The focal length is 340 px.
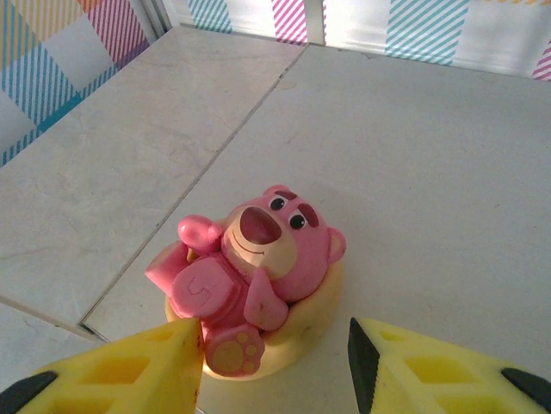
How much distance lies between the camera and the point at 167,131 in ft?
1.46

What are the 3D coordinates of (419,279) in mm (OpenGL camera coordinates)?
(123, -60, -280)

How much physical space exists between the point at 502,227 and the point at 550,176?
79mm

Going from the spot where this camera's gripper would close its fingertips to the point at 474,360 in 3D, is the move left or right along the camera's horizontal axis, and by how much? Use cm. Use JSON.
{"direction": "right", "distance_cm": 3.9}

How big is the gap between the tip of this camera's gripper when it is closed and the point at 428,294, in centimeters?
22.2

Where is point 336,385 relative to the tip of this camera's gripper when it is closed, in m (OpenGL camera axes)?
(0.046, -0.094, -0.153)

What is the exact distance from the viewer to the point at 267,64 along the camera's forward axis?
0.50 meters

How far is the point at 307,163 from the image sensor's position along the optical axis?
1.228 ft

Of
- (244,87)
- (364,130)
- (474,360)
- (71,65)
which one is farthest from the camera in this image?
(71,65)

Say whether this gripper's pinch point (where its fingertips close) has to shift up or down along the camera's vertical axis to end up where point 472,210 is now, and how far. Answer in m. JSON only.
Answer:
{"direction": "up", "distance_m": 0.033}

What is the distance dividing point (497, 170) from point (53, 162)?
526 mm

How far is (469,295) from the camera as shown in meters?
0.27

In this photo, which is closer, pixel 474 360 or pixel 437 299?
pixel 474 360

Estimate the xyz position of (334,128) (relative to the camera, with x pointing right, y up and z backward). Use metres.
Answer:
(0.074, 0.094, -0.399)

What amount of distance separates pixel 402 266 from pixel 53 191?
40.9 cm

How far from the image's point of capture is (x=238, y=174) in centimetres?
38.1

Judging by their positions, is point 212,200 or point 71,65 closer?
point 212,200

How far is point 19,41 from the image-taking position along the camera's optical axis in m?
0.47

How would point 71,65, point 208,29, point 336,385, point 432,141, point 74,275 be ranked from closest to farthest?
1. point 336,385
2. point 74,275
3. point 432,141
4. point 71,65
5. point 208,29

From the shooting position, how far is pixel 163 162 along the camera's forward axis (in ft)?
1.35

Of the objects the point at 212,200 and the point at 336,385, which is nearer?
the point at 336,385

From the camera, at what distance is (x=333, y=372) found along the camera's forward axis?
0.25 meters

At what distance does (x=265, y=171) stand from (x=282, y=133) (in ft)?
0.20

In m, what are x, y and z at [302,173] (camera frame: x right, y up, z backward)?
(0.034, 0.037, -0.367)

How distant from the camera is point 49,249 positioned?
1.192ft

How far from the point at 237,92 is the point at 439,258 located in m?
0.33

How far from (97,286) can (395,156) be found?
13.00 inches
